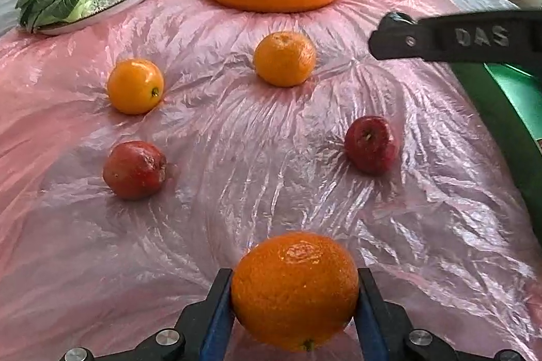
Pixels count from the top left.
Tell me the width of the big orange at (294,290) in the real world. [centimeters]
4.2 centimeters
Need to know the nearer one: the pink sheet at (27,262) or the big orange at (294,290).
The big orange
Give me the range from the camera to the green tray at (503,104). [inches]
8.1 inches
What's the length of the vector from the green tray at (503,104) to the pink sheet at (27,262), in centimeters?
33.2 centimeters
